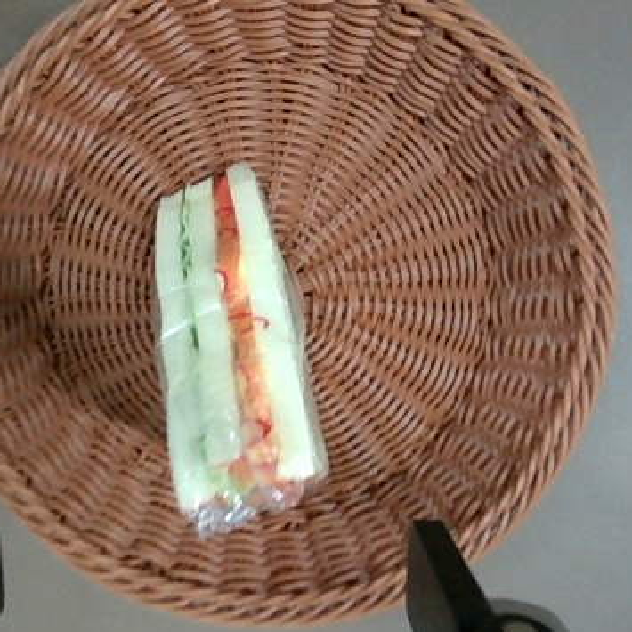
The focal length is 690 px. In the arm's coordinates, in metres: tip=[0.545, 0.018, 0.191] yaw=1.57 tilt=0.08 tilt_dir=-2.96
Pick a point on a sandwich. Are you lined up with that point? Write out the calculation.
Sandwich: pixel (230, 349)
Going straight down, the gripper lands at: (226, 448)
Gap right in the image ≈ 0.001 m
Gap up in the image ≈ 0.029 m
Image right, in the arm's axes = (cos(yaw), sin(yaw)) = (cos(1.57), sin(1.57)) = (0.001, 1.000)
Image up, in the arm's axes = (-sin(yaw), cos(yaw)) = (-1.000, 0.001)
Move = gap right * image right + gap up * image up = 0.001 * (0.001, 1.000) + 0.029 * (-1.000, 0.001) = (-0.029, 0.001) m
New position = tip + move = (0.545, 0.018) + (-0.029, 0.001) = (0.516, 0.019) m
Length of the move = sqrt((-0.029)^2 + 0.001^2) = 0.029 m
Lined up (within 0.02 m)? 0.029 >= 0.02, so no
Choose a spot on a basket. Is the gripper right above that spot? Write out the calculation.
Basket: pixel (470, 193)
Going straight down, the gripper lands at: (226, 448)
Gap right in the image ≈ 0.112 m
Gap up in the image ≈ 0.089 m
Image right, in the arm's axes = (cos(yaw), sin(yaw)) = (cos(1.57), sin(1.57)) = (0.001, 1.000)
Image up, in the arm's axes = (-sin(yaw), cos(yaw)) = (-1.000, 0.001)
Move = gap right * image right + gap up * image up = 0.112 * (0.001, 1.000) + 0.089 * (-1.000, 0.001) = (-0.089, 0.112) m
New position = tip + move = (0.545, 0.018) + (-0.089, 0.112) = (0.456, 0.130) m
Length of the move = sqrt((-0.089)^2 + 0.112^2) = 0.143 m
Lined up (within 0.02 m)? 0.143 >= 0.02, so no
